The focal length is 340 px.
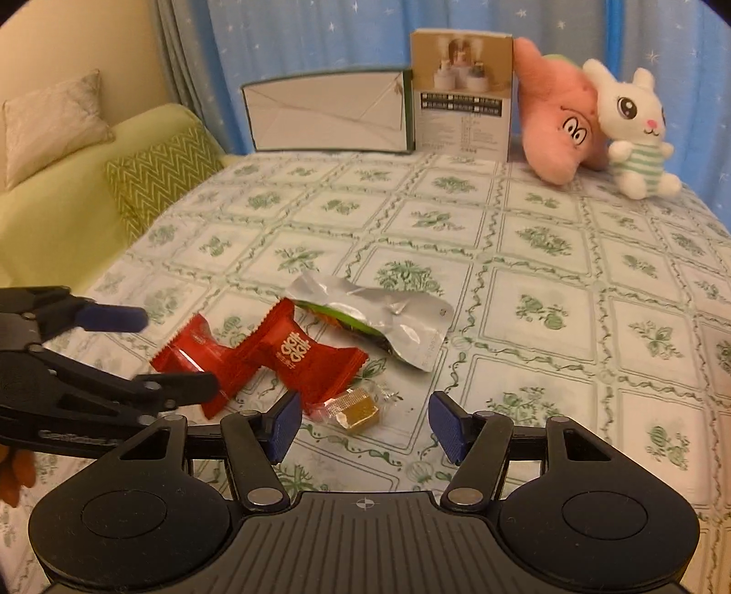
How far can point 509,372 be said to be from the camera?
0.19 metres

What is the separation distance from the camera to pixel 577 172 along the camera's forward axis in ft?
1.22

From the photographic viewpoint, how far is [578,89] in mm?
303

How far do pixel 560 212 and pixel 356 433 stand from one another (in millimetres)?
296

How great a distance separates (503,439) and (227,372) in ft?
0.52

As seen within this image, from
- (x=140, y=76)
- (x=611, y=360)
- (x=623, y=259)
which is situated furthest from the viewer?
(x=140, y=76)

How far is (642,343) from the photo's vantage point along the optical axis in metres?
0.18

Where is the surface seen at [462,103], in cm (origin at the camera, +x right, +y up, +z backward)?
(12.8, 27.6, -37.1)

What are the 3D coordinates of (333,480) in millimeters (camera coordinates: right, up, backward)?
(-15, -82, -157)

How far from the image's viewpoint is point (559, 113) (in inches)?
12.91

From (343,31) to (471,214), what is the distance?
694 mm

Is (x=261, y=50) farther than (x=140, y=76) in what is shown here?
No

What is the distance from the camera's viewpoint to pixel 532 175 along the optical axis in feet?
1.20

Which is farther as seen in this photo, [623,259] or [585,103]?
[585,103]

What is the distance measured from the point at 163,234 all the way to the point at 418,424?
362mm

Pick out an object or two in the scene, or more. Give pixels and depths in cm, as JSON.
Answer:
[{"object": "red packet", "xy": [197, 351], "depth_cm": 18.9}, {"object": "zigzag cushion", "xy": [155, 178], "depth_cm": 90.0}]

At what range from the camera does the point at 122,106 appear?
3.060 ft

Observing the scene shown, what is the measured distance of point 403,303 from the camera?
21.5cm
